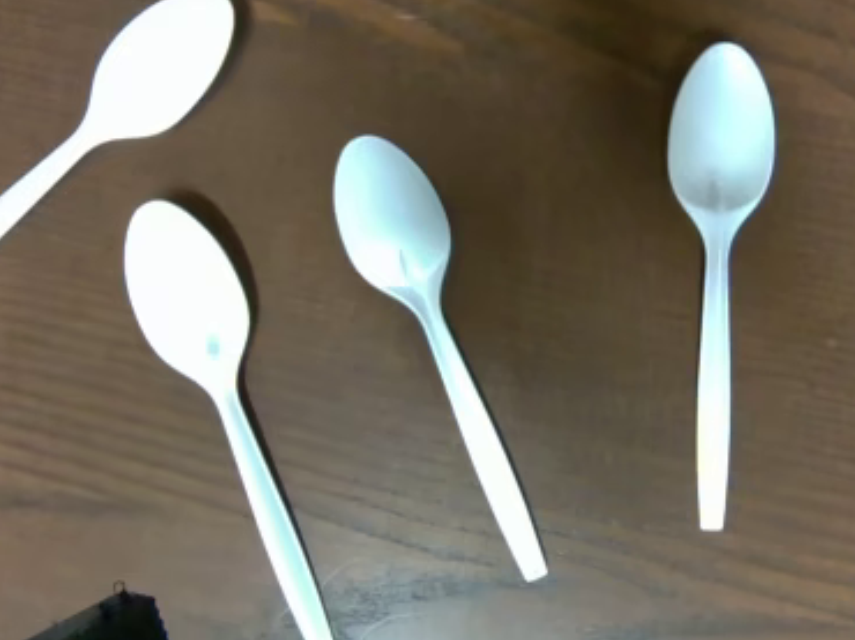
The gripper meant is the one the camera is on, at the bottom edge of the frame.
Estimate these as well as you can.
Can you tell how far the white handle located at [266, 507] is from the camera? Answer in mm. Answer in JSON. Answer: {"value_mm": 264}
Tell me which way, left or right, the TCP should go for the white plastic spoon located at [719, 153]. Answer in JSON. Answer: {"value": "right"}
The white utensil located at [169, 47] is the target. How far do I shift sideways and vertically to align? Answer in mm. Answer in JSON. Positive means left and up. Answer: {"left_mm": 118, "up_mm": 59}
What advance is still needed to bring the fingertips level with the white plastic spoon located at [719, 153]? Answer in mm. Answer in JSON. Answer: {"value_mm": 197}
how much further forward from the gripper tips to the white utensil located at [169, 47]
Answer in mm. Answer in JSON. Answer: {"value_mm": 212}
